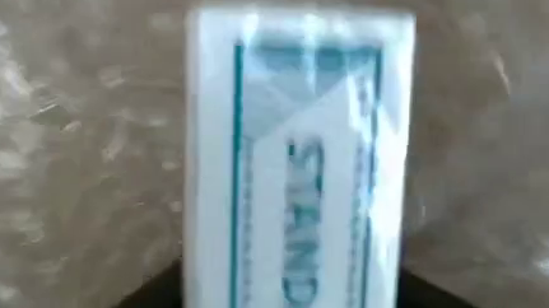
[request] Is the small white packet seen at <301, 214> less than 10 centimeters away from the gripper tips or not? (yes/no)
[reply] Yes.
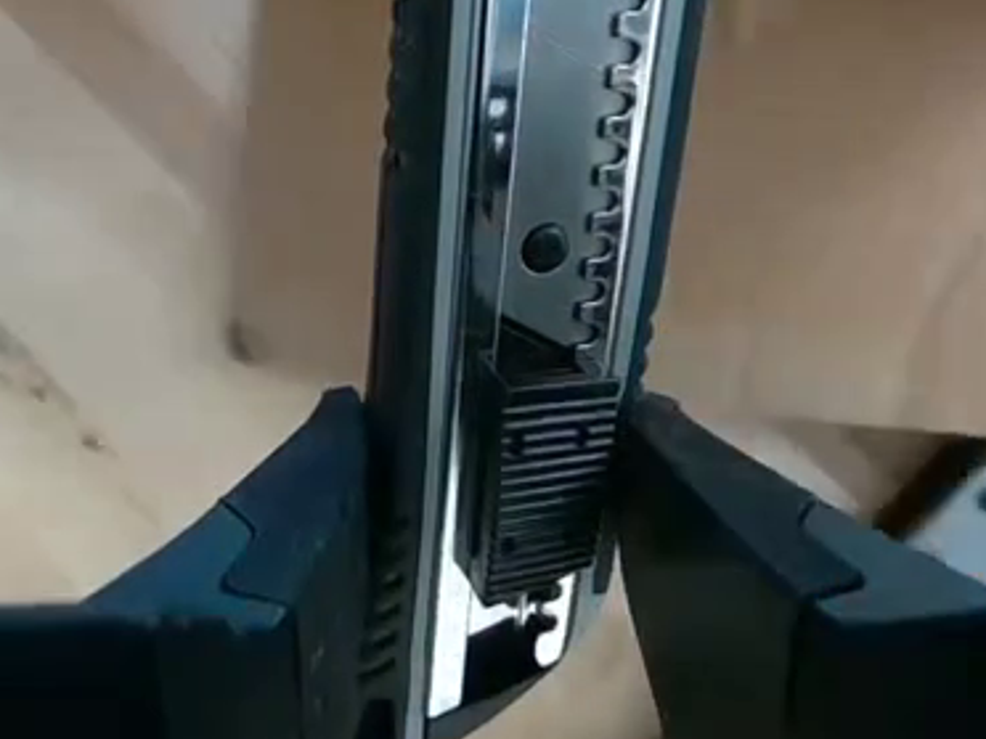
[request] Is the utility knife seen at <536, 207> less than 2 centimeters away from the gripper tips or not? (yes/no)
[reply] No.
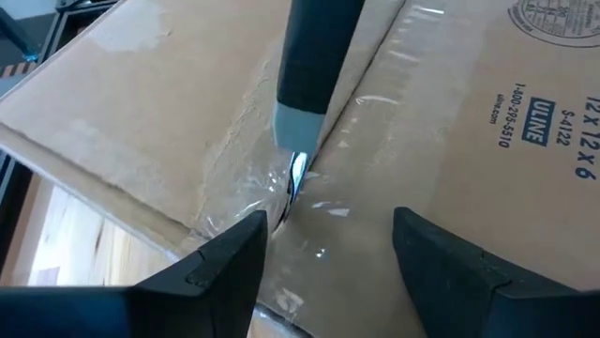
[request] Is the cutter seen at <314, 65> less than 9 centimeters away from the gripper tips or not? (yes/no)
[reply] Yes.
